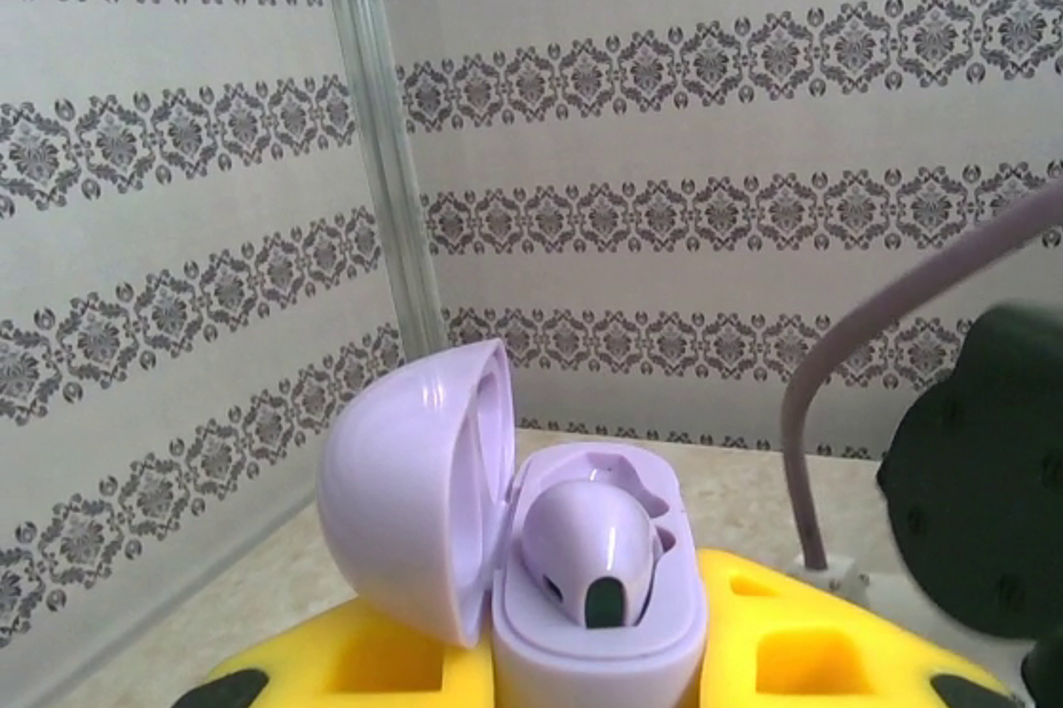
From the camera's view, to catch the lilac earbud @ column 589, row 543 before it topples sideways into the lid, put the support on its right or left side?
left
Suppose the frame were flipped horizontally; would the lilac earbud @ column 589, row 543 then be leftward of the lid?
yes
